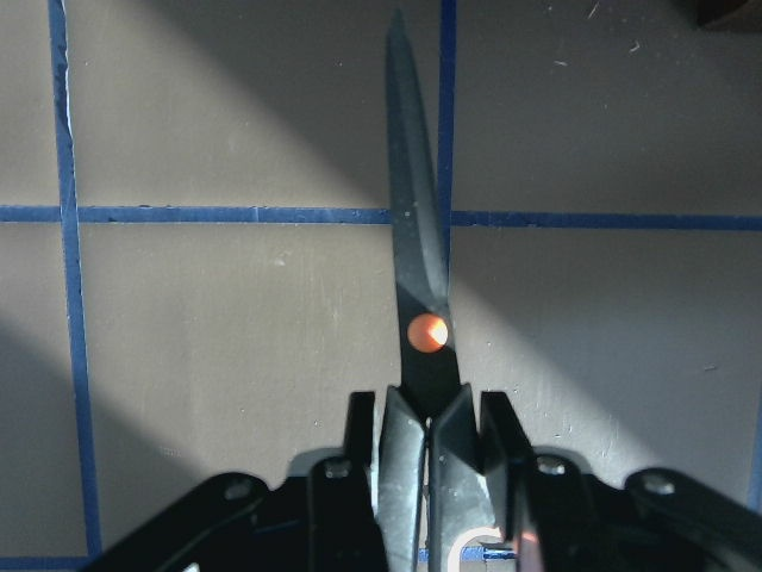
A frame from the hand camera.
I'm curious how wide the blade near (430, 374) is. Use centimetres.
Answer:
1.2 centimetres
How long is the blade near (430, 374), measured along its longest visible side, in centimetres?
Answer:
9.8 centimetres
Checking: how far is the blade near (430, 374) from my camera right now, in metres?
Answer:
0.142 metres
